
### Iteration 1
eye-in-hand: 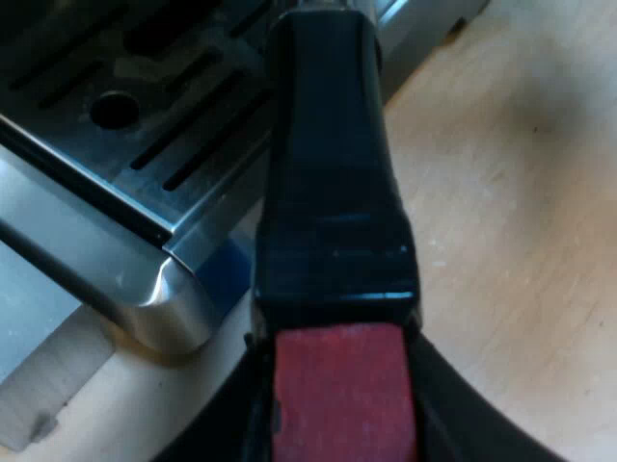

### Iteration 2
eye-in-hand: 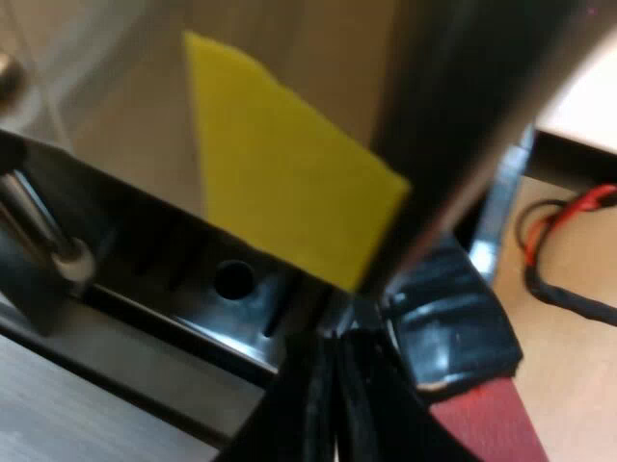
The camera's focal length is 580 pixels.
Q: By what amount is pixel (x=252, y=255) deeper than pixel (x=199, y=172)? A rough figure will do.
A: 192 mm
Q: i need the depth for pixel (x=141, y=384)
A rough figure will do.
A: 241 mm
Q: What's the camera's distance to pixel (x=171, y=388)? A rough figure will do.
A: 242 mm
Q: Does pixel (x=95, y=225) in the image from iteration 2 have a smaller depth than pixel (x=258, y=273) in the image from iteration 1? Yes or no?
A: no
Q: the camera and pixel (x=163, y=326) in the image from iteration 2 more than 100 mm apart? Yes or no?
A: yes
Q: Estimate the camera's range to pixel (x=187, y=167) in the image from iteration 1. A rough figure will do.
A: 227 mm
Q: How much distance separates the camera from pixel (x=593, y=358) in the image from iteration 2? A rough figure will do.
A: 334 mm
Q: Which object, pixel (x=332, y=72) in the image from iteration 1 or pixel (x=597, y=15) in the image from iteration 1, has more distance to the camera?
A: pixel (x=597, y=15) in the image from iteration 1
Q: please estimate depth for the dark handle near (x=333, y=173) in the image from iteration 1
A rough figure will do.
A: 98 mm
